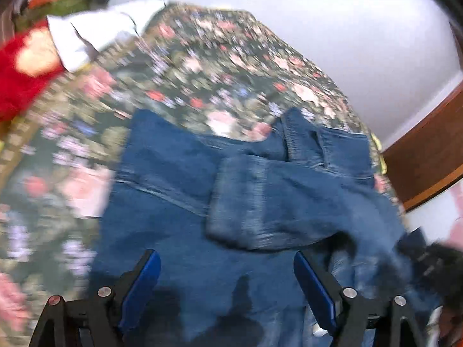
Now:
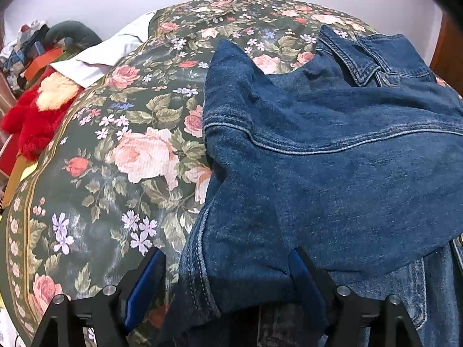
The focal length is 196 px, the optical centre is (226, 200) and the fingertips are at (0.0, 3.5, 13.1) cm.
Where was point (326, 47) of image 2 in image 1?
[282, 131]
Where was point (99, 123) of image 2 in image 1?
[57, 143]
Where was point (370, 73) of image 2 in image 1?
[308, 167]
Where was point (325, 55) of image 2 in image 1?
[277, 137]
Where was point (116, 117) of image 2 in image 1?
[74, 142]
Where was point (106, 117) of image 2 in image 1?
[66, 137]
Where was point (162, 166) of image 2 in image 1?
[101, 209]
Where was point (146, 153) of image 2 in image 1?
[92, 193]
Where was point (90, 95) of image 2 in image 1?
[61, 95]
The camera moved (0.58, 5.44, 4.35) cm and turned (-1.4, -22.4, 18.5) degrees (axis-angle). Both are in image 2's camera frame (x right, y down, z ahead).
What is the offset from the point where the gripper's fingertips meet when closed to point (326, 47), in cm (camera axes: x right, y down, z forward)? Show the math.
Same point in image 1: (282, 131)
Lens distortion: too large to triangulate
Depth by eye ~ 16.4 cm
Right of the camera ~ 12.5 cm
Down from the camera ~ -19.1 cm
From the fingertips = (right, down, depth) - fingertips = (12.5, -19.1, 16.4) - (0.0, 3.5, 13.1) = (12.5, -22.6, 3.3) cm
If I closed now, would that point be between the fingertips? no
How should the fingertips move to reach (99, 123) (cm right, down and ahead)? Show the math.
Same point in image 1: (57, 143)
Lens distortion: too large to triangulate
Depth by eye ~ 13.7 cm
Right of the camera ~ -11.3 cm
Down from the camera ~ -6.8 cm
From the fingertips = (right, down, depth) - fingertips = (-11.3, -6.8, 13.7) - (0.0, 3.5, 13.1) = (-11.3, -10.3, 0.6) cm
If I closed now, would that point be between the fingertips? no
